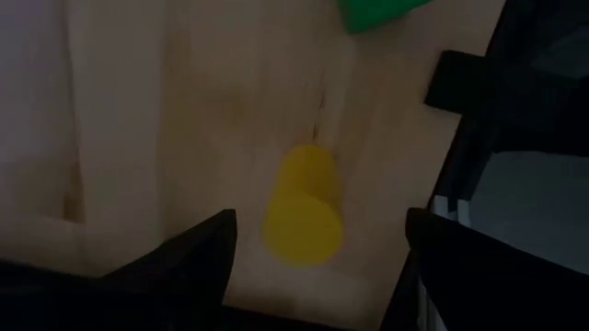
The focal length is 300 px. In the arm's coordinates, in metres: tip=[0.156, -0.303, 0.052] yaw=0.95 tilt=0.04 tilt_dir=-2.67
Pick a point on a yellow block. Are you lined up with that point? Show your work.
Yellow block: at (304, 228)
Where the gripper would land: (323, 220)
Error right in the picture ~ -0.007 m
Error up in the picture ~ 0.001 m
Picture right, in the arm's axes = (cos(yaw), sin(yaw)) = (cos(0.95), sin(0.95)) = (0.582, 0.813)
Picture up, in the arm's axes = (-sin(yaw), cos(yaw)) = (-0.813, 0.582)
Move = error right * picture right + error up * picture up = -0.007 * (0.582, 0.813) + 0.001 * (-0.813, 0.582) = (-0.005, -0.005) m
Goal = tip + move = (0.156, -0.303) + (-0.005, -0.005) = (0.151, -0.308) m
Length of the move = sqrt((-0.005)**2 + (-0.005)**2) = 0.007 m
Lined up (within 0.02 m)? 0.007 < 0.02, so yes
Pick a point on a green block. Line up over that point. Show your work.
Green block: at (366, 14)
Where the gripper would land: (323, 220)
Error right in the picture ~ 0.015 m
Error up in the picture ~ 0.071 m
Picture right, in the arm's axes = (cos(yaw), sin(yaw)) = (cos(0.95), sin(0.95)) = (0.582, 0.813)
Picture up, in the arm's axes = (-sin(yaw), cos(yaw)) = (-0.813, 0.582)
Move = error right * picture right + error up * picture up = 0.015 * (0.582, 0.813) + 0.071 * (-0.813, 0.582) = (-0.049, 0.054) m
Goal = tip + move = (0.156, -0.303) + (-0.049, 0.054) = (0.107, -0.249) m
Length of the move = sqrt((-0.049)**2 + 0.054**2) = 0.073 m
Lined up before moving (within 0.02 m)? 0.073 >= 0.02, so no
